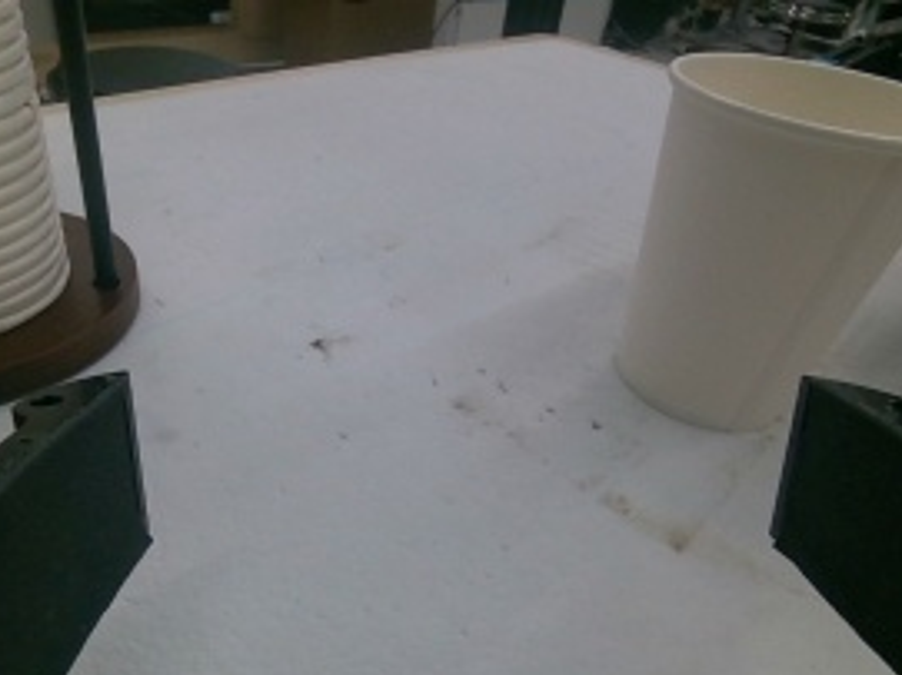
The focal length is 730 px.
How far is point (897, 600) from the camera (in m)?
0.077
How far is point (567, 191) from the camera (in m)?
0.358
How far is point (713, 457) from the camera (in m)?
0.207
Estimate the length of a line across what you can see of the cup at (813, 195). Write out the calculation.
Actual size ≈ 10.3 cm
Edges: (769, 423), (838, 67)
Apparent size = √((838 − 769)² + (423 − 67)²) = 363 px
